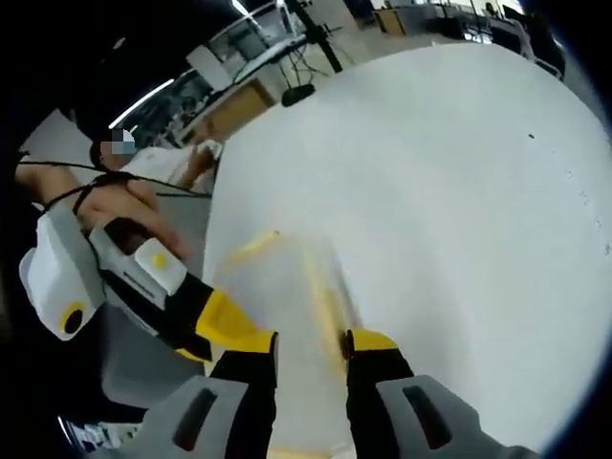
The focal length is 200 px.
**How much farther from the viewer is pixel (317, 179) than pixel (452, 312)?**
147 millimeters

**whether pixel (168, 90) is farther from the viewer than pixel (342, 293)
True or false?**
true

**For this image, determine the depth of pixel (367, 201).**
230 millimeters

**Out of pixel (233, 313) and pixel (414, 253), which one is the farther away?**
pixel (414, 253)

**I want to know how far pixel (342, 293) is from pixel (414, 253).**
82 millimeters

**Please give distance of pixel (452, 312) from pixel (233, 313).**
175 millimeters

